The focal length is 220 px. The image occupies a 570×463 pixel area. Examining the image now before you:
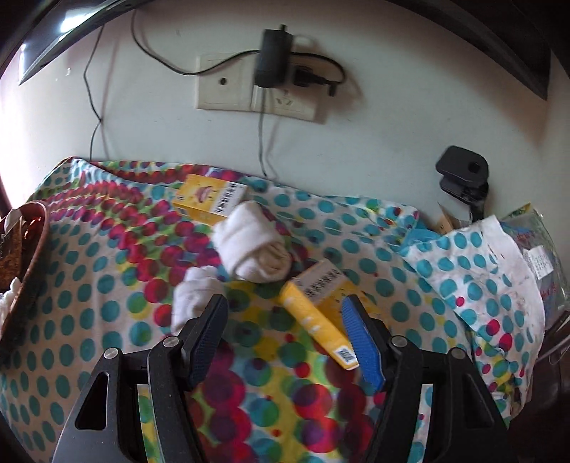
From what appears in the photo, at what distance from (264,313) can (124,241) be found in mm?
195

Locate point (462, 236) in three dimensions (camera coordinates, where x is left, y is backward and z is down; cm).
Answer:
(-25.1, -23.4, -0.8)

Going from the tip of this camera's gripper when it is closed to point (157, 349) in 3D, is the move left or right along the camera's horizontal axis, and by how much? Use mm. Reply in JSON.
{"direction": "left", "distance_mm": 47}

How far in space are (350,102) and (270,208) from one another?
180 mm

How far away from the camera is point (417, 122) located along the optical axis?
22.8 cm

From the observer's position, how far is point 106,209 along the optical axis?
0.831 feet

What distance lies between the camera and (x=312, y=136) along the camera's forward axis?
0.277m

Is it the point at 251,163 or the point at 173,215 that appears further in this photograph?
the point at 251,163

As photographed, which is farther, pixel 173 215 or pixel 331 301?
pixel 173 215

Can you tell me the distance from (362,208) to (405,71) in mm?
223

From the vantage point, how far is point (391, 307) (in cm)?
20.9

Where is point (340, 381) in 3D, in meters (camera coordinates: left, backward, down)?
(-0.045, -0.148, 0.114)

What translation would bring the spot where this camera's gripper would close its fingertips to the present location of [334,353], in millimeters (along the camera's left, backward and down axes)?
(-39, -26, 52)

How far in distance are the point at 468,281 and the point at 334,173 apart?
0.792 ft

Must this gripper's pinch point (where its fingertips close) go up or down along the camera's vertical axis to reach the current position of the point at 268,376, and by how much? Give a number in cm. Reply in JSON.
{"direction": "down", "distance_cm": 7.1}

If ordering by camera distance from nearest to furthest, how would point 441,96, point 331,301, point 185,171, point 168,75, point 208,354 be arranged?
1. point 208,354
2. point 331,301
3. point 441,96
4. point 168,75
5. point 185,171

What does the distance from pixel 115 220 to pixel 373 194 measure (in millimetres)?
393

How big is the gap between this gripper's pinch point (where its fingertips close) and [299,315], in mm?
47

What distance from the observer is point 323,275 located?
0.179 meters

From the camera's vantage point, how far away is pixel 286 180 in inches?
13.04

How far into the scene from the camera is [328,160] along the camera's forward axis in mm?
298

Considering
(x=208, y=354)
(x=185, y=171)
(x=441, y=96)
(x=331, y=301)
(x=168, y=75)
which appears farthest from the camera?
(x=185, y=171)

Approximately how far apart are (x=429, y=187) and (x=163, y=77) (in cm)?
45.1

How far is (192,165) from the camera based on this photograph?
1.055 feet

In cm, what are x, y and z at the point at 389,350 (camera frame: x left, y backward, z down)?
(-3.9, -6.7, 4.0)

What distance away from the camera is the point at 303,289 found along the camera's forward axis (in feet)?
0.537

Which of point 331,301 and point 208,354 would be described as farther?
point 331,301
